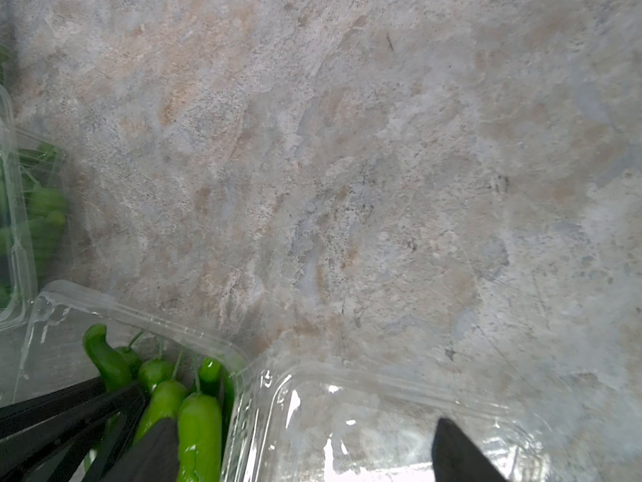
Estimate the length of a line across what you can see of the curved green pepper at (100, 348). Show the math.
Physical size: about 3.7 cm
Edge pixels: (89, 328), (122, 386)
Size in the image = sqrt((122 - 89)^2 + (386 - 328)^2) = 67 px
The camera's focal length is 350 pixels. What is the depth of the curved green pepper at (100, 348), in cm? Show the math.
Depth = focal length * physical size / size in the image = 350 * 3.7 / 67 = 19.3 cm
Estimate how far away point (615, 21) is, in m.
0.168
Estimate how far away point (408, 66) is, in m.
0.194
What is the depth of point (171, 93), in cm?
23.6
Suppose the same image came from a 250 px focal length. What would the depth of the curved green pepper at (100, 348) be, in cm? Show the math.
Depth = focal length * physical size / size in the image = 250 * 3.7 / 67 = 13.8 cm
